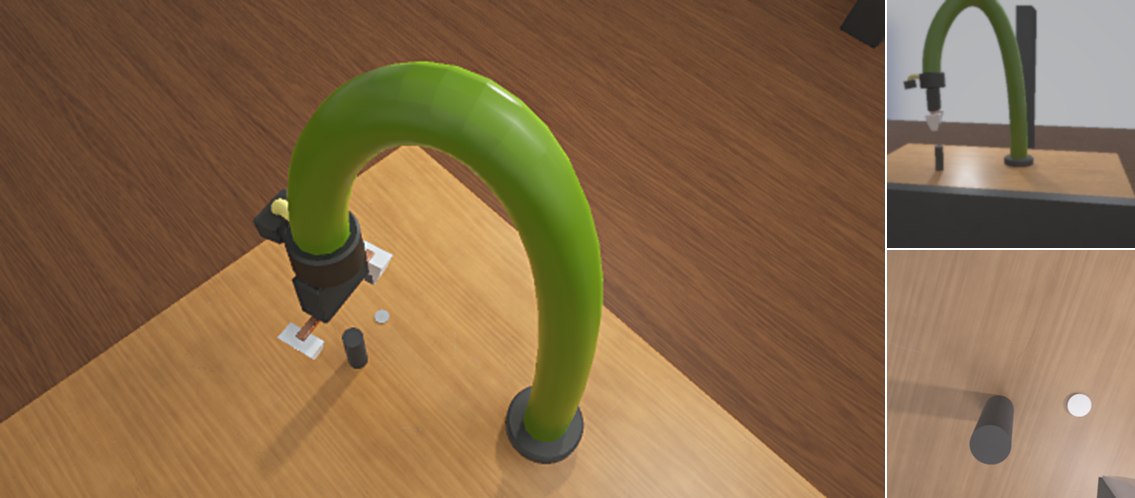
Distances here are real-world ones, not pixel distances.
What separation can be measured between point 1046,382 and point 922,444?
0.117 metres

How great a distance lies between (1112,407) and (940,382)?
140 millimetres

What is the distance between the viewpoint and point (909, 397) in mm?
238

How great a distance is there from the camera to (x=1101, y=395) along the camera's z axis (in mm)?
232

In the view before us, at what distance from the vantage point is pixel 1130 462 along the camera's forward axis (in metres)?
0.241

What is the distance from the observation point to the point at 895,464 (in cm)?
24.9

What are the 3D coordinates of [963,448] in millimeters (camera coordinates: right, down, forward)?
(-40, 63, 244)

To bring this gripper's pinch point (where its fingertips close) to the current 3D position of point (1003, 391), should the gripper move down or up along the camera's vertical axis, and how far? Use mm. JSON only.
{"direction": "up", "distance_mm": 31}

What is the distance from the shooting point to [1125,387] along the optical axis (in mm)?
230

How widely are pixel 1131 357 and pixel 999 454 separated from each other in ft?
0.424

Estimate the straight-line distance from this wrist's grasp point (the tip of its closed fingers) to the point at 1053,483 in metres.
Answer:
0.149

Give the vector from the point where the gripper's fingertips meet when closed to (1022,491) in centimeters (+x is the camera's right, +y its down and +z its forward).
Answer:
(2.4, 5.6, 13.4)

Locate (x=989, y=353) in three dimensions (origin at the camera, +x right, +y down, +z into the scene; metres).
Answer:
(-0.017, -0.016, 0.229)

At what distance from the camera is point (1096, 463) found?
0.795 feet

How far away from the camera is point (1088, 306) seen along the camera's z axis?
0.723 feet

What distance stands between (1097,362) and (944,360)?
4.76 inches

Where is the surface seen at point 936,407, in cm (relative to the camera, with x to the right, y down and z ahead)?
(-6.2, 2.8, 23.8)

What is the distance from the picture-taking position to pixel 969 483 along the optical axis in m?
0.250

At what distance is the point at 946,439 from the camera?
0.243m

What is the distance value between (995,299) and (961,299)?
26 millimetres

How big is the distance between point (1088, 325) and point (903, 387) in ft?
0.510
